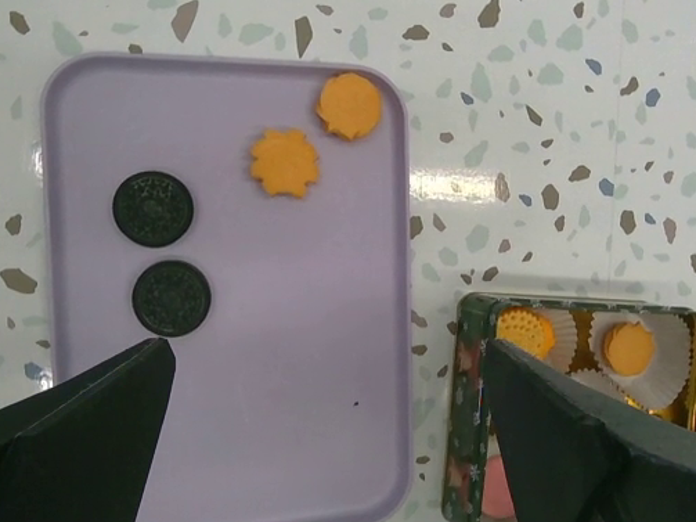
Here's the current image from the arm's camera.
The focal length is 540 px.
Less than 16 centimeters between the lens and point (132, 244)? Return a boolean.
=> False
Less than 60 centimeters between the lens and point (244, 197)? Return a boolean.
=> True
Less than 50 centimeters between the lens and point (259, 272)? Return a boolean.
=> True
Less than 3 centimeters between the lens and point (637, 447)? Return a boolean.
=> False
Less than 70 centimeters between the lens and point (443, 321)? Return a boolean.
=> True
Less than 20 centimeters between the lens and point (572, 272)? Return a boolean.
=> False
